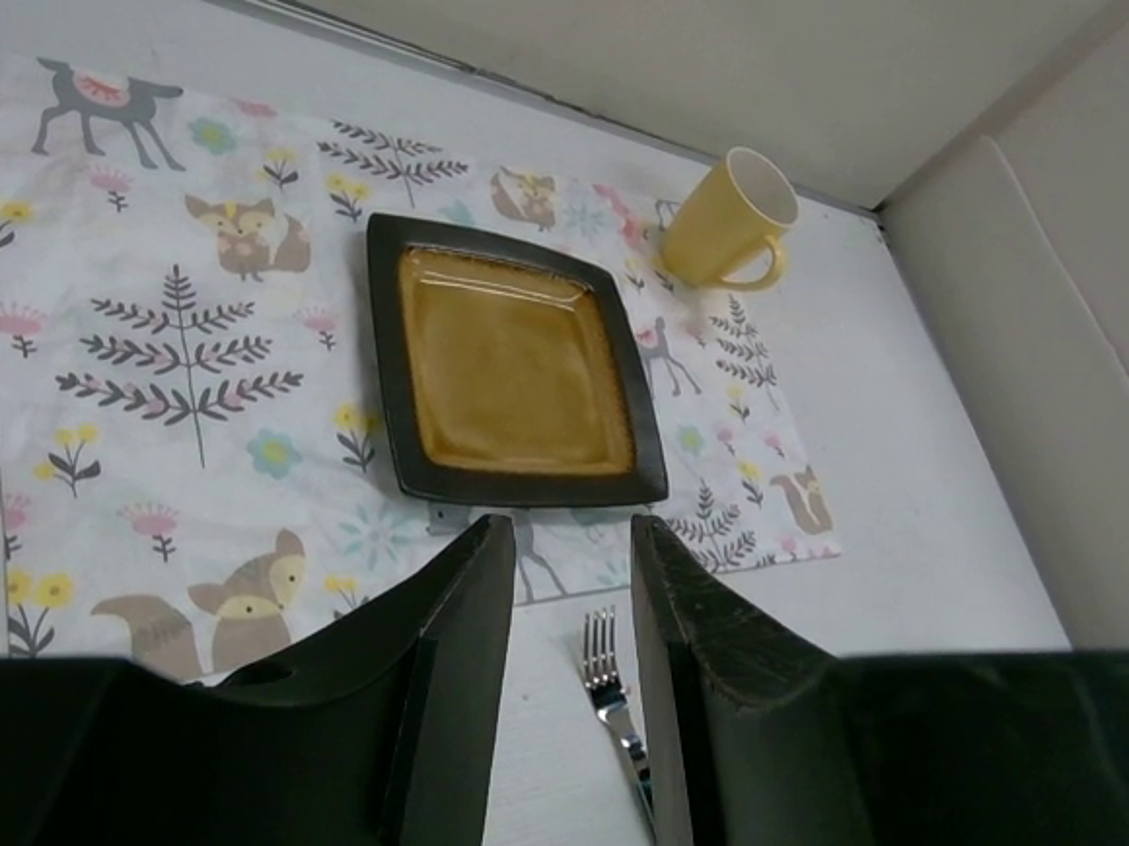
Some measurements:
Which vertical rule-of-thirds line is the yellow mug farther from: left or right?
left
Would you need to subtract from the yellow mug's x-coordinate to reach the centre's x?
yes
Pushing the yellow handle from its right side in the image, would it travel toward the middle or the edge of the photo?
the middle
